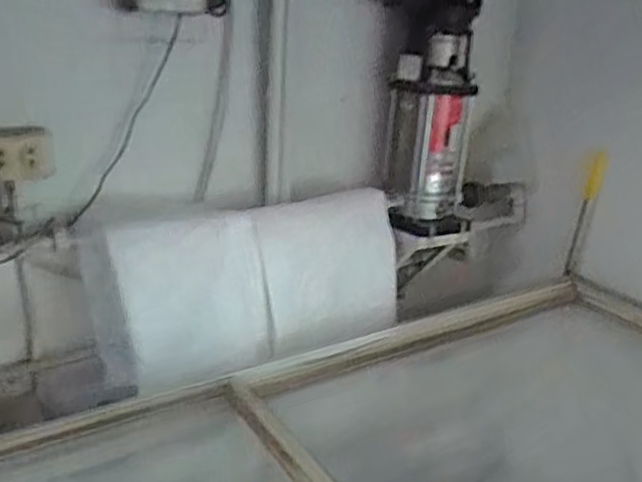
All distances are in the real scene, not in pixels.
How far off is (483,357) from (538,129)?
547 millimetres

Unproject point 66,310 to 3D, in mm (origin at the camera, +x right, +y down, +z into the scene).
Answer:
(-454, 124, 1200)

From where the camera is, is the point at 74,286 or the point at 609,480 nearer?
the point at 74,286

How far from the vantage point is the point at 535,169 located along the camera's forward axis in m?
1.59

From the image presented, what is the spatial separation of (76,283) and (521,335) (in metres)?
0.91

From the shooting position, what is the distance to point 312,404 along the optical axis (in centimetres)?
117.2

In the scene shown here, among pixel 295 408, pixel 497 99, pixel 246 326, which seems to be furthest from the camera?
pixel 497 99

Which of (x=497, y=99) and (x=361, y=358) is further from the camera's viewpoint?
(x=497, y=99)

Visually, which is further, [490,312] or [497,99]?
[497,99]

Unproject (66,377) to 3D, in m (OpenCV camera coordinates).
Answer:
(-0.467, 0.250, 1.235)

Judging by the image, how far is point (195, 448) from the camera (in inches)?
40.97

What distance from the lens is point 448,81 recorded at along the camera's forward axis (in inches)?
55.92

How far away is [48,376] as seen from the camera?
1.23 metres

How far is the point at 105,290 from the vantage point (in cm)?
118.0

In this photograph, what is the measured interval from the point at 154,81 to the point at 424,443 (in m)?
0.91

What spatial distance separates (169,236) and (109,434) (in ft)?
1.15

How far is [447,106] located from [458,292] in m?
0.51

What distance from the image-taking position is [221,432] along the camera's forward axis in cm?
105.4

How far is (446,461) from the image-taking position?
4.734ft

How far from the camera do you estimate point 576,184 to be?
1.57 m

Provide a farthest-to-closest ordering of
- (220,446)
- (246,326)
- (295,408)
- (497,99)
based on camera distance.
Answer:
(497,99) → (246,326) → (295,408) → (220,446)

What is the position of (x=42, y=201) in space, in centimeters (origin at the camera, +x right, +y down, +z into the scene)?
(-47.7, -6.8, 115.3)

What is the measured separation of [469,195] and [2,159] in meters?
1.00
